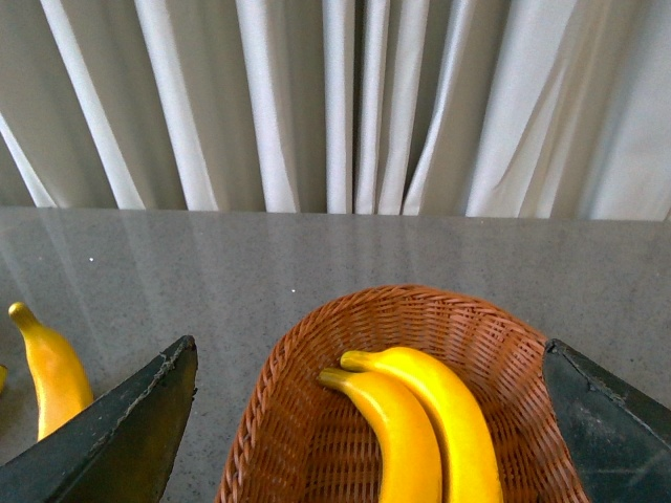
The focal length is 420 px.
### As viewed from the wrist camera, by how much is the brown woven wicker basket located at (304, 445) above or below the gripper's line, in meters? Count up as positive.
-0.21

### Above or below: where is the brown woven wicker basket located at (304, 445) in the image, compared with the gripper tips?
below

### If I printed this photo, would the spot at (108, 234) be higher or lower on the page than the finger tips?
higher

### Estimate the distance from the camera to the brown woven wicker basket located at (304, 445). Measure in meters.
0.31

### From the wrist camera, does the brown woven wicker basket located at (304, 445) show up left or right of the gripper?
left

